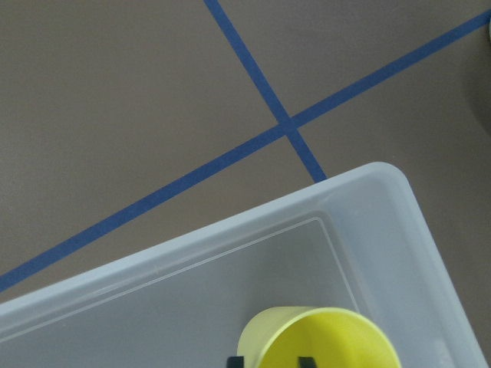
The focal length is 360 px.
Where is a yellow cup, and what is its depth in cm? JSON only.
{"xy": [336, 336], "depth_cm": 22.5}
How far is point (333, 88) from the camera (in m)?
0.280
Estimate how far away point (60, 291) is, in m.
0.152
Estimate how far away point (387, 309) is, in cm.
23.5
